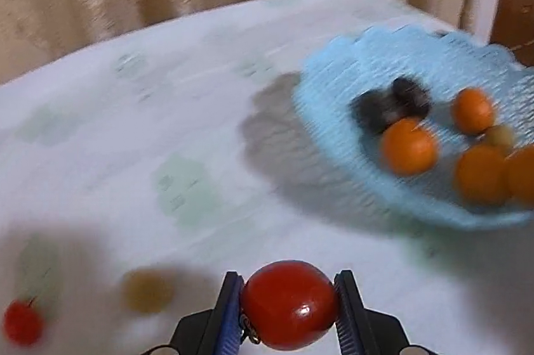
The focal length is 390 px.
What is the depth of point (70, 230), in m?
0.243
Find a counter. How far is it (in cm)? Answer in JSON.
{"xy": [90, 171], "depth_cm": 28.2}
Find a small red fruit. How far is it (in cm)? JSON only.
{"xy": [23, 323], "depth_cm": 17.4}
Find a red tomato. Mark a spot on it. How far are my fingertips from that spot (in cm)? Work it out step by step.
Where the fingertips would meet: at (287, 285), depth ≈ 13.1 cm
Red tomato: at (290, 304), depth ≈ 10.5 cm
Forward = object depth − fingertip depth = 10.5 − 13.1 = -2.6 cm
Right of the fingertips ≈ 0.1 cm
Down from the fingertips ≈ -0.1 cm
Straight-line distance = √(forward² + right² + down²) = √((-2.6)² + 0.1² + (-0.1)²) = 2.6 cm
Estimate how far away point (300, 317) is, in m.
0.104
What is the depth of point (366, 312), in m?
0.097
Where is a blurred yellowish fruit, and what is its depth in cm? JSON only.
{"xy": [147, 290], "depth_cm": 19.4}
